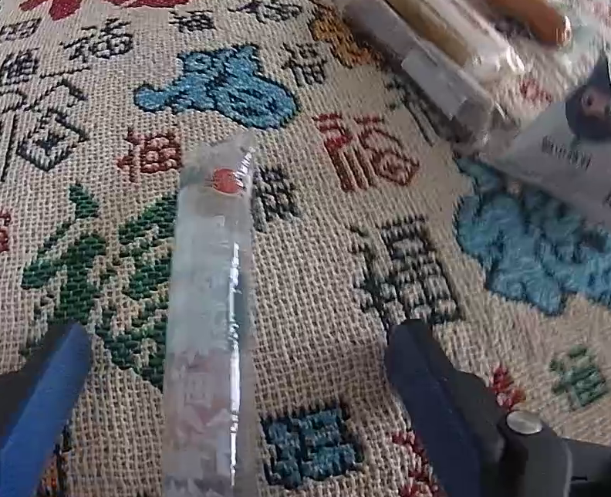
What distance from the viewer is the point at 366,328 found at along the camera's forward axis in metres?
0.13

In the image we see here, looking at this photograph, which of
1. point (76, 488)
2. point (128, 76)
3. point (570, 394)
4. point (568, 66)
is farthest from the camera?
point (568, 66)

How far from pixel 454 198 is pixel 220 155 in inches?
3.17

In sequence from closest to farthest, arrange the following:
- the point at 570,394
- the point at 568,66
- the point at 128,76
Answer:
the point at 570,394
the point at 128,76
the point at 568,66

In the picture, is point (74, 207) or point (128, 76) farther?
point (128, 76)

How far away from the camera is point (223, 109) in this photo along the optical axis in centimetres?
16.6

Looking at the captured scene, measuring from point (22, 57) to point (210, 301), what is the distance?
0.494ft

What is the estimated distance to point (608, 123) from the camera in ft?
0.45

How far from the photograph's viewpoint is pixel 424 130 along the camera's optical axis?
6.89 inches

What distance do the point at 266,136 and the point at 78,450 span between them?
11.6 cm

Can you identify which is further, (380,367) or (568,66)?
(568,66)

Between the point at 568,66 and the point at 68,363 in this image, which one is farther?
the point at 568,66

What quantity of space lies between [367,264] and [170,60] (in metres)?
0.12

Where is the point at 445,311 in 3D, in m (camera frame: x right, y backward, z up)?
(0.041, -0.134, -0.019)

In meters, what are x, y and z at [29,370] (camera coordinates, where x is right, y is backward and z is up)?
(-0.055, -0.083, -0.026)

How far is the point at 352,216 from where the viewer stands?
0.15 meters

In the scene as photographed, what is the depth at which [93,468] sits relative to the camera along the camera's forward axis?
9.8 centimetres

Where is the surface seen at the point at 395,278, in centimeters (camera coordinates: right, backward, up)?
(2.6, -13.8, -0.9)

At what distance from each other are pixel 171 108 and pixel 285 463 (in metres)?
0.13

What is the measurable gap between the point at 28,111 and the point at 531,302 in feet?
0.64

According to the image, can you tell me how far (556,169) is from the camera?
0.15 m

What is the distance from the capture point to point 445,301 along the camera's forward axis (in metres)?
0.14

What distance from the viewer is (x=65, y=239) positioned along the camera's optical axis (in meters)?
0.13
